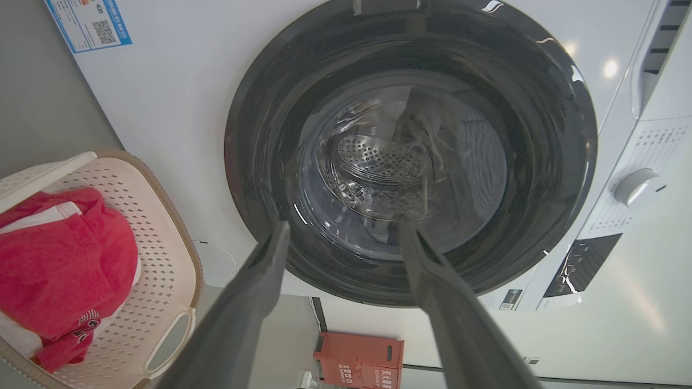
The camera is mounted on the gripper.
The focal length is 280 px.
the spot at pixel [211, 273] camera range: 0.674 m
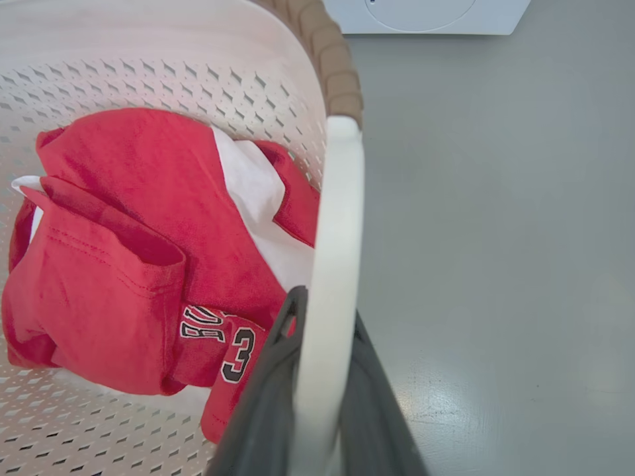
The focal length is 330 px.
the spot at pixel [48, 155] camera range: 0.172 m
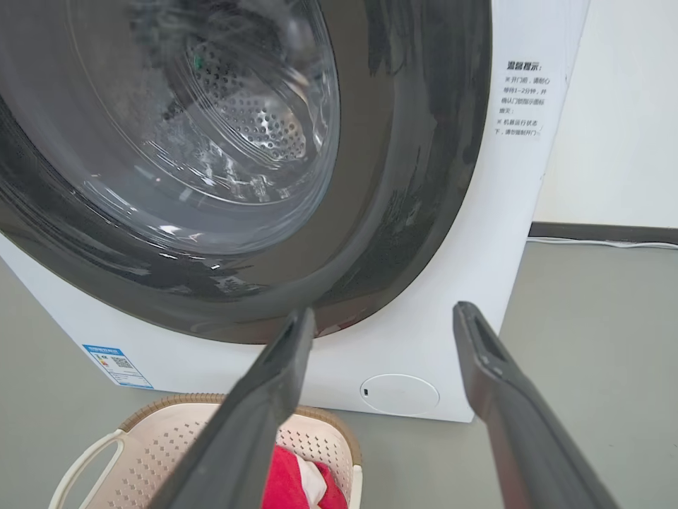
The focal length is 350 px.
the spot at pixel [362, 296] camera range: 0.323 m
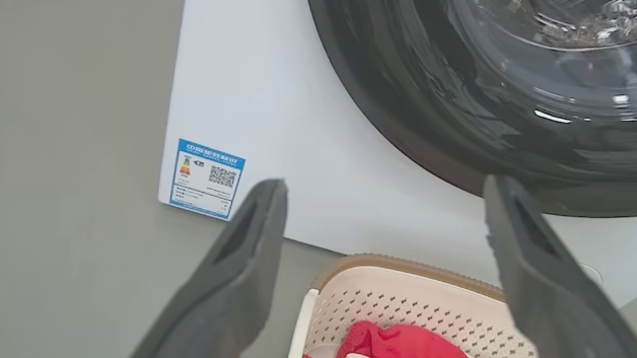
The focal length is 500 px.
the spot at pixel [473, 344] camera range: 0.559 m
